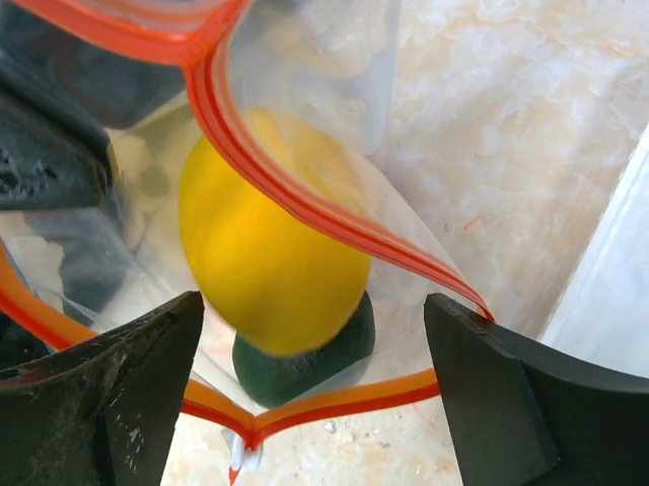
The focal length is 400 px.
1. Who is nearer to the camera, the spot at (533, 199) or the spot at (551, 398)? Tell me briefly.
The spot at (551, 398), I think.
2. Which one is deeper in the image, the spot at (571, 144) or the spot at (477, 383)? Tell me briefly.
The more distant is the spot at (571, 144).
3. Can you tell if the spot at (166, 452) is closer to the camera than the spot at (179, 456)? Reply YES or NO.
YES
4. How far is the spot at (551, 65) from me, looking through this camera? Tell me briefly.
30.6 cm from the camera.
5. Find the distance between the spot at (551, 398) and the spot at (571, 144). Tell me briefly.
Best guess: 27.9 cm.
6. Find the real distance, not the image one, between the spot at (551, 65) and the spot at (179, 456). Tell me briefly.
Somewhere around 44.2 cm.
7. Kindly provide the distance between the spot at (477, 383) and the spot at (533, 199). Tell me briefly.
About 23.0 cm apart.
